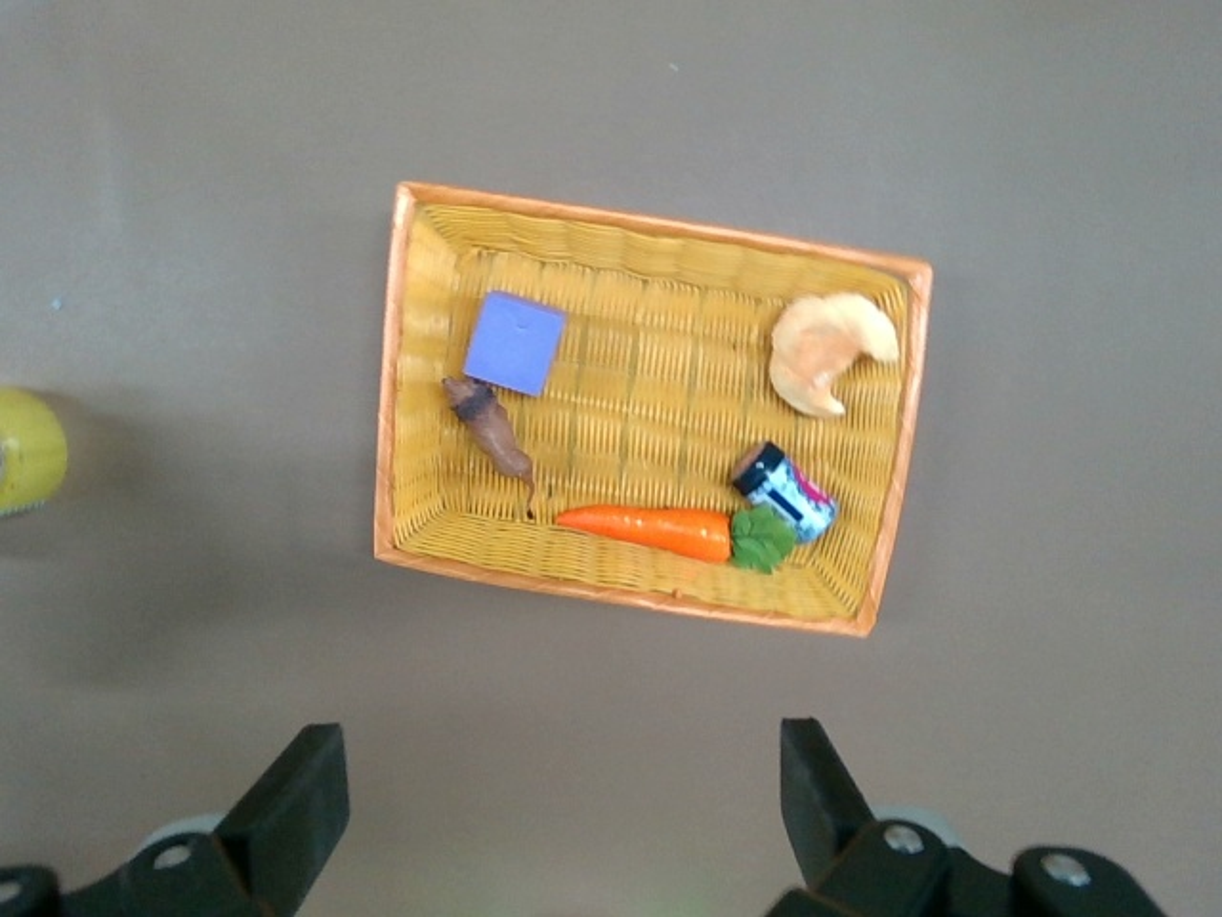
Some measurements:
> How long is the yellow wicker tray at pixel (650, 583) from one end to the other?
39.4 centimeters
> Set the gripper width for the yellow wicker tray at pixel (650, 583): how wide is it?
28.0 centimeters
> please estimate depth for the yellow wicker tray at pixel (650, 583)
57.9 centimeters
